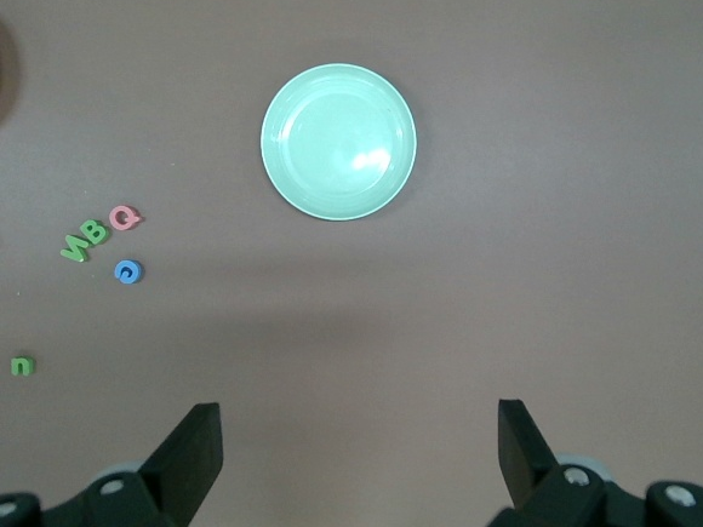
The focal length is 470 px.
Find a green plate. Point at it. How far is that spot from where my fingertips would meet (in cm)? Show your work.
Where the fingertips would meet: pixel (359, 408), depth ≈ 16.4 cm
Green plate: pixel (337, 130), depth ≈ 61.5 cm
Forward = object depth - fingertip depth = 61.5 - 16.4 = 45.1 cm
Right of the fingertips ≈ -5.9 cm
Down from the fingertips ≈ -20.1 cm
Distance = √(forward² + right² + down²) = √(45.1² + (-5.9)² + (-20.1)²) = 49.7 cm
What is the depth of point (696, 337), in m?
0.64
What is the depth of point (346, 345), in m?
0.64
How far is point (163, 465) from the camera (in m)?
0.11
